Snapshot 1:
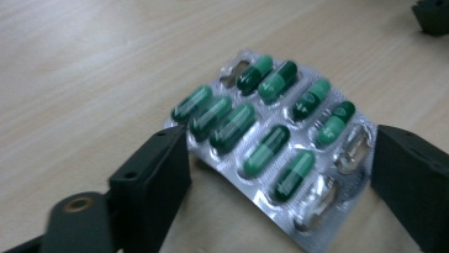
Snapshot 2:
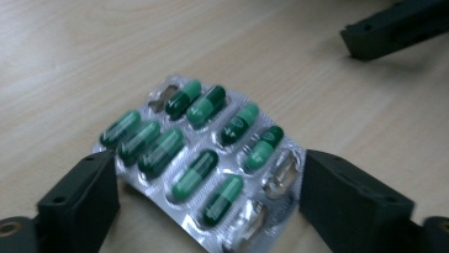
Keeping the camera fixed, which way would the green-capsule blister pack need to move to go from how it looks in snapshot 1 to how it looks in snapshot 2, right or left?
left
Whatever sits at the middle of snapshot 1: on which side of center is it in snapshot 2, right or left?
left
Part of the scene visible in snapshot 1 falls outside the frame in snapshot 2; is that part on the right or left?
left
